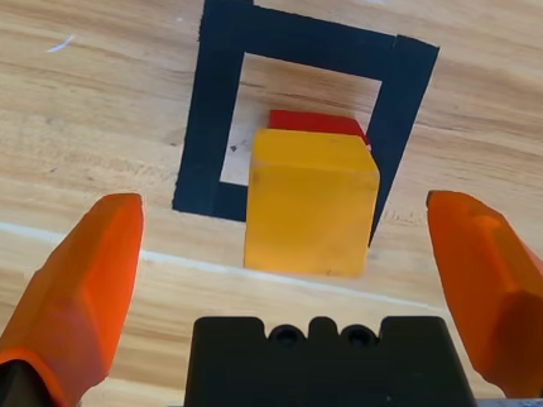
Who's farther from the camera here, the yellow block at (311,200) or the point at (200,263)?

point at (200,263)

For the log: distance between the yellow block at (311,200) and the point at (472,15) (centimetres)? Just the number.

11.7

The point at (148,253) — depth (centimetres)? Just the number.

25.8

